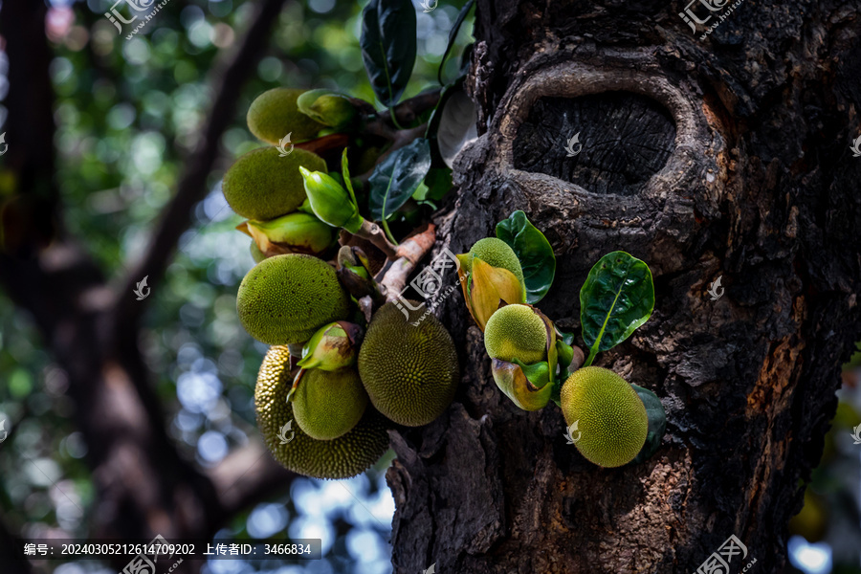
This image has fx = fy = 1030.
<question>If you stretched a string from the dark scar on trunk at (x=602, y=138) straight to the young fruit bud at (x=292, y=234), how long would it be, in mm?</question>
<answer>About 332 mm.</answer>
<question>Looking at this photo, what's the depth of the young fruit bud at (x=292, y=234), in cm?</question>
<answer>Depth: 106.2 cm.</answer>
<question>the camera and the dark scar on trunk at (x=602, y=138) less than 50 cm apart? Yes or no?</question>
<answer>No</answer>
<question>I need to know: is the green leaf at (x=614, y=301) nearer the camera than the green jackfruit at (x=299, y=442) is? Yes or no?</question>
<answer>Yes</answer>
